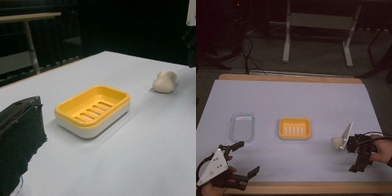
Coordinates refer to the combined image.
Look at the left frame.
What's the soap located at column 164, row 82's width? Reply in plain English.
Edge to edge, the soap located at column 164, row 82 spans 2.0 inches.

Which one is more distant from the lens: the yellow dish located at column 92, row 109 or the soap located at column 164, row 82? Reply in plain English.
As for the yellow dish located at column 92, row 109 and the soap located at column 164, row 82, the farther away is the soap.

